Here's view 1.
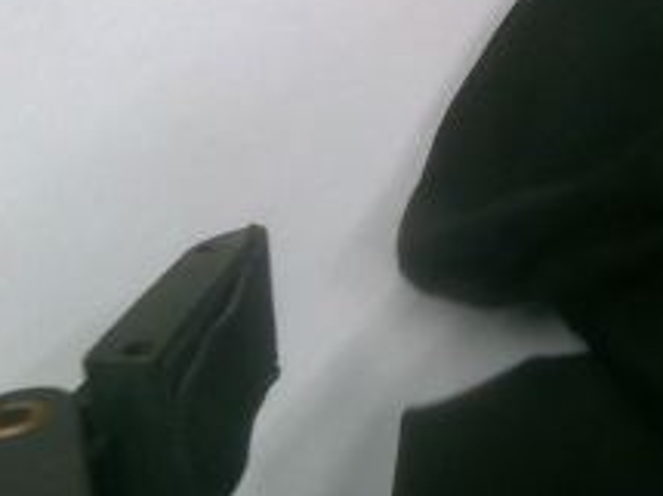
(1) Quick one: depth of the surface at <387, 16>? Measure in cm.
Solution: 18.6 cm
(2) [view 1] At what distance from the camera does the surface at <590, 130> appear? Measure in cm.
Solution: 12.5 cm
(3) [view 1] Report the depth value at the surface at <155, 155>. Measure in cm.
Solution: 16.6 cm
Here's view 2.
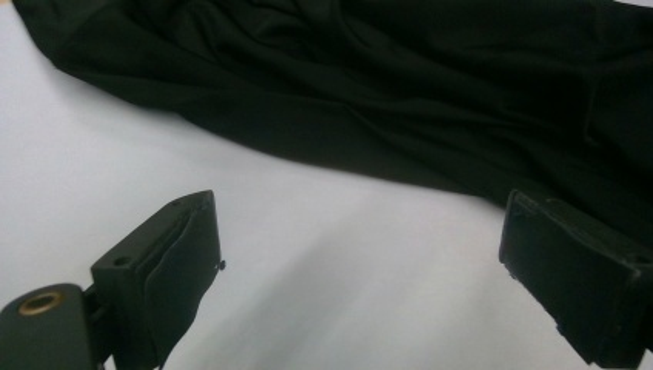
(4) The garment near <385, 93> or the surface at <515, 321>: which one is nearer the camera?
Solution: The surface at <515, 321>
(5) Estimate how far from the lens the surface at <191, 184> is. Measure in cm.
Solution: 16.6 cm
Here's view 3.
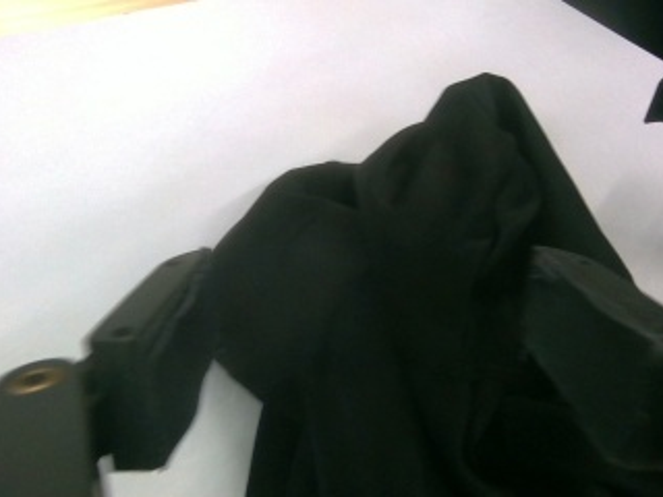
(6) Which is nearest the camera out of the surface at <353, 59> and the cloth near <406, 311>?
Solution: The cloth near <406, 311>
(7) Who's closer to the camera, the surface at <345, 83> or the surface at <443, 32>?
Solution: The surface at <345, 83>
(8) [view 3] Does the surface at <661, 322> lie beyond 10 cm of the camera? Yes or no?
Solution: No
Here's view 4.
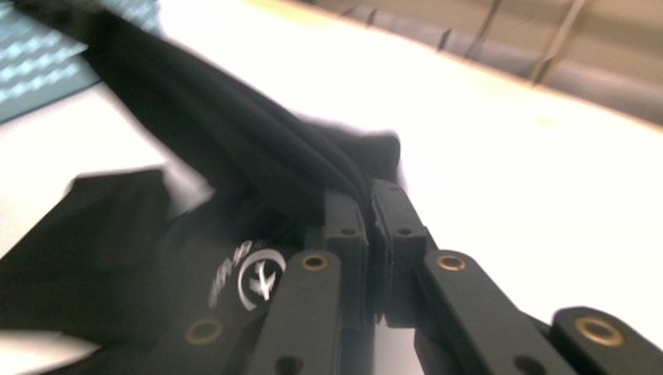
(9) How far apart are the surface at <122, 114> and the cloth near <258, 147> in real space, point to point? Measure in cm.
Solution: 22.5 cm
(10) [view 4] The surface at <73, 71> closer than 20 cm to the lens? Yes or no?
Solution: No
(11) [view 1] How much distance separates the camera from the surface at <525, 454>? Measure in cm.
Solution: 9.6 cm
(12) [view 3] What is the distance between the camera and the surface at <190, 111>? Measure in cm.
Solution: 26.1 cm
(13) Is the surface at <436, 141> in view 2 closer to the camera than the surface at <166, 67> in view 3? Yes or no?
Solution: Yes
